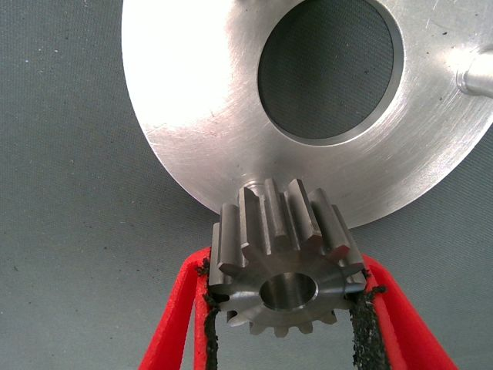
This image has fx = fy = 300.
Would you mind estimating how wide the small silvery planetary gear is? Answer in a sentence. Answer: The small silvery planetary gear has a width of 3.9 centimeters.
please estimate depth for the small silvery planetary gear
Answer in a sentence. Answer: The small silvery planetary gear has a depth from the camera of 7.3 centimeters.
